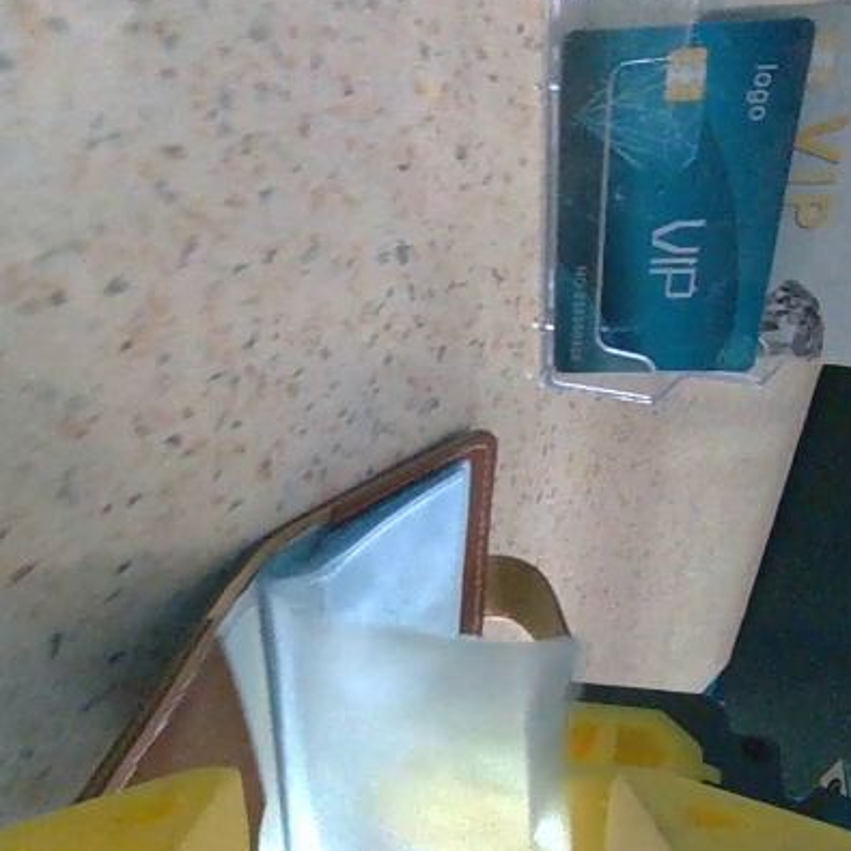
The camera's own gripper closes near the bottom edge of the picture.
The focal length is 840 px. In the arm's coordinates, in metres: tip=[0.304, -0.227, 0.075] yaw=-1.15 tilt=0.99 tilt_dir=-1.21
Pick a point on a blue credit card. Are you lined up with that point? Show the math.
Blue credit card: at (679, 115)
Where the gripper would land, going straight down: (61, 613)
Offset right in the picture ≈ 0.156 m
Offset up in the picture ≈ 0.057 m
Picture right, in the arm's axes = (cos(yaw), sin(yaw)) = (cos(-1.15), sin(-1.15)) = (0.408, -0.913)
Picture up, in the arm's axes = (-sin(yaw), cos(yaw)) = (0.913, 0.408)
Move = offset right · picture right + offset up · picture up = 0.156 · (0.408, -0.913) + 0.057 · (0.913, 0.408) = (0.116, -0.119) m
Goal = tip + move = (0.304, -0.227) + (0.116, -0.119) = (0.420, -0.346) m
Length of the move = √(0.116² + (-0.119)²) = 0.166 m
Lined up (within 0.02 m)? 0.166 ≥ 0.02, so no
